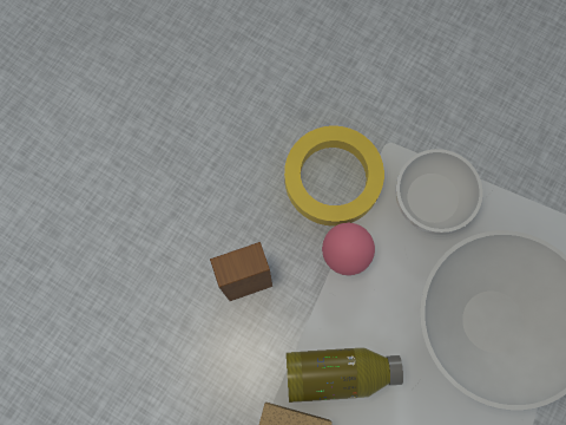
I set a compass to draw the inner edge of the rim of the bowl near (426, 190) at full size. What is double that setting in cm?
8.6 centimetres
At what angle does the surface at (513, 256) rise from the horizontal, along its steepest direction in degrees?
46 deg
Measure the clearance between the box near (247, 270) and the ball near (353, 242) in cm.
6.1 centimetres
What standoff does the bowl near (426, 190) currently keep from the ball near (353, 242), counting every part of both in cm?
4.2 centimetres
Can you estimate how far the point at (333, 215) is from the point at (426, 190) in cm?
11.4 centimetres
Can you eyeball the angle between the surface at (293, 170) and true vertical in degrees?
90 deg
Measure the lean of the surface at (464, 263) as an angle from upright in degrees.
44 deg
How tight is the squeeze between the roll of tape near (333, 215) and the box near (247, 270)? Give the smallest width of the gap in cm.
6.9 centimetres
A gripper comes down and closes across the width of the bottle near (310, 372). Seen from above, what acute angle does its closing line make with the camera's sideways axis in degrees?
88 deg
